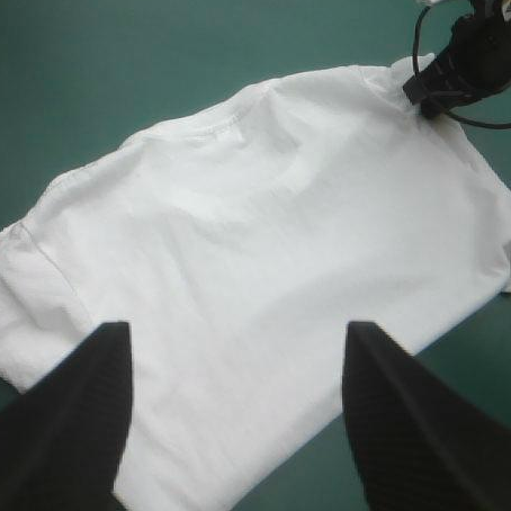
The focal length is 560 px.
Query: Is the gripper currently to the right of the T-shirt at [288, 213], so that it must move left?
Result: No.
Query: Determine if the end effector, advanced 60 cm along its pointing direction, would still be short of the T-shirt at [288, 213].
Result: No.
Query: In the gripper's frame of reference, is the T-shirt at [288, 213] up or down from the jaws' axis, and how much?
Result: 10.4 cm down.
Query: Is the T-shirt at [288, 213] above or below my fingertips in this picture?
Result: Above.
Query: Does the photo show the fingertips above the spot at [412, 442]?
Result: Yes.
